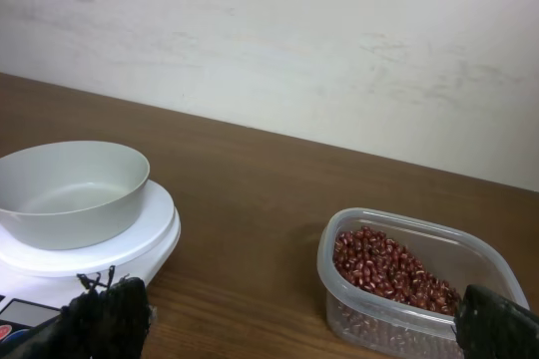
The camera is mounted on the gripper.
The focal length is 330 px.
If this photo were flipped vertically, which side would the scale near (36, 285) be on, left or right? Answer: left
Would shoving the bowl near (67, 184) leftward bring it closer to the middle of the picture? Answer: no
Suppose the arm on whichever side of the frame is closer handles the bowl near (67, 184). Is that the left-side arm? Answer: yes
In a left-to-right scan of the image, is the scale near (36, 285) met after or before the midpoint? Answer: before
